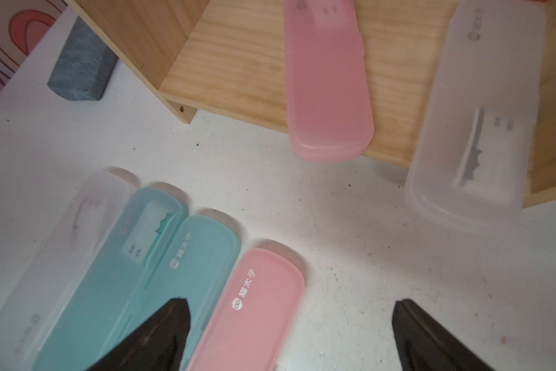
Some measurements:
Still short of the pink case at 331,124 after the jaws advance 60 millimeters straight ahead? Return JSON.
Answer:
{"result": true}
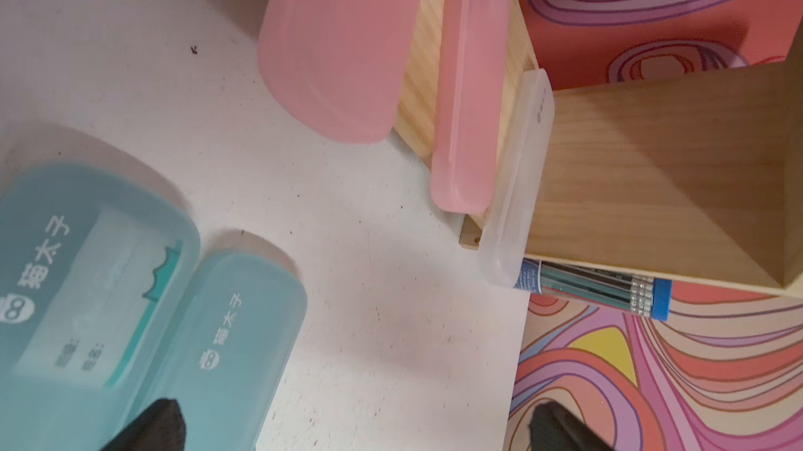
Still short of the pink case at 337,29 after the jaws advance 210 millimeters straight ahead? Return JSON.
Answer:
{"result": false}
